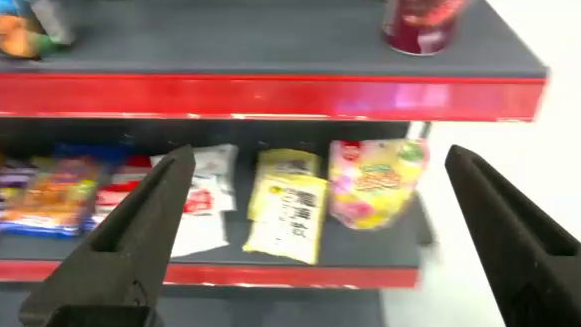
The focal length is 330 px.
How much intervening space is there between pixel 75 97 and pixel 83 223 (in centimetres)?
47.0

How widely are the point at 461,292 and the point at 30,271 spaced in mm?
1196

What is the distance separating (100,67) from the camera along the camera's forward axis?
307 millimetres

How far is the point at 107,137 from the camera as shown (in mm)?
799

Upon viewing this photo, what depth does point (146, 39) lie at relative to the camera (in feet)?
1.141

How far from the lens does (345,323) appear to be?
3.099ft

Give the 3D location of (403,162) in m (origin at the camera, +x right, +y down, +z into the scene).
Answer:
(0.195, -0.001, 0.562)

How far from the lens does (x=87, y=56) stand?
0.322m

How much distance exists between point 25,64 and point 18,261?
1.708ft

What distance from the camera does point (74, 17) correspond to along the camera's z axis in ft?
1.296

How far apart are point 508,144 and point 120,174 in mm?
1612

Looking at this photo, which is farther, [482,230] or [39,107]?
[39,107]

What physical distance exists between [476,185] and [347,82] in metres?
0.204

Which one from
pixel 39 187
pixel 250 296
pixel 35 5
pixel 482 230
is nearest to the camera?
pixel 482 230

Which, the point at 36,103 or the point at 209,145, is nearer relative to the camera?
the point at 36,103

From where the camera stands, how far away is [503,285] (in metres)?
0.092

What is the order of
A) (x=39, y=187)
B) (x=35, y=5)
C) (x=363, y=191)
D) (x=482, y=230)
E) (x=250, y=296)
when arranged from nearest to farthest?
(x=482, y=230)
(x=35, y=5)
(x=363, y=191)
(x=39, y=187)
(x=250, y=296)

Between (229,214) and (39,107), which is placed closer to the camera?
(39,107)

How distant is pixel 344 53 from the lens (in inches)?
12.50

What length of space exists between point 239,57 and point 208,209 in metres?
0.418

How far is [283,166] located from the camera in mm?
753

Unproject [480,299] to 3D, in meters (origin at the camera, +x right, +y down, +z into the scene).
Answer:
(0.635, 0.453, 1.080)

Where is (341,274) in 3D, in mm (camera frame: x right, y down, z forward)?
(99, 212, 623)
